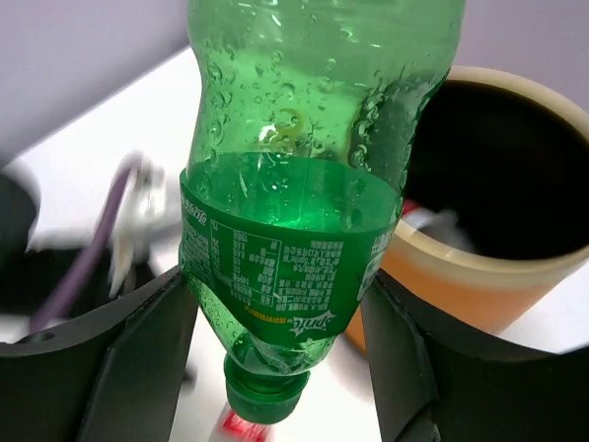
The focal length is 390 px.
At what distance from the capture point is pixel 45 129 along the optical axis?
749 mm

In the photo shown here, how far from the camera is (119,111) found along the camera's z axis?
766mm

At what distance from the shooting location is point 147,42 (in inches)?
33.71

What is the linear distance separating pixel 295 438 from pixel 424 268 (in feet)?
0.882

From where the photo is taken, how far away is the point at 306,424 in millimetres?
436

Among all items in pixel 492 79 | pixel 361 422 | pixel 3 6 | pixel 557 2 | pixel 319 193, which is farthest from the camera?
pixel 3 6

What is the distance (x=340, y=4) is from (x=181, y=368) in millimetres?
115

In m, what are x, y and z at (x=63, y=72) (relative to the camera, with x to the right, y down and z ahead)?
(-0.441, -0.284, 0.738)

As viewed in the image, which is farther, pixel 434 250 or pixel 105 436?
pixel 434 250

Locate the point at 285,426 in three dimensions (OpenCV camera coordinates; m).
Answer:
(-0.010, 0.235, 0.435)

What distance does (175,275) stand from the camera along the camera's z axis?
12.4cm

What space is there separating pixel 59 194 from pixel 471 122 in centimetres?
63.1

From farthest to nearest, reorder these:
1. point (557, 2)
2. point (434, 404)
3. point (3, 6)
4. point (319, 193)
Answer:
1. point (3, 6)
2. point (557, 2)
3. point (319, 193)
4. point (434, 404)

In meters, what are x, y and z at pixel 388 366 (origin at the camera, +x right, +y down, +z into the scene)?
(0.026, 0.041, 0.107)

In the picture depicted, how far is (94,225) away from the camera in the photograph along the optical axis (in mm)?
595

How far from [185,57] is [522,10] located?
2.164 ft

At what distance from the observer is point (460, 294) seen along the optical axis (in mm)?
294

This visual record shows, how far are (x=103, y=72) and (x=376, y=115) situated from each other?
0.862 metres

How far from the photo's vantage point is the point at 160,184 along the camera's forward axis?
0.843 feet

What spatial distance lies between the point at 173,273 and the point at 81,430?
0.201ft

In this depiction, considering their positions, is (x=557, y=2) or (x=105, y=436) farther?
(x=557, y=2)

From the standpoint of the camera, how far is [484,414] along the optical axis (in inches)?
2.22

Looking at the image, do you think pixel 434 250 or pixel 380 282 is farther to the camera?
pixel 434 250
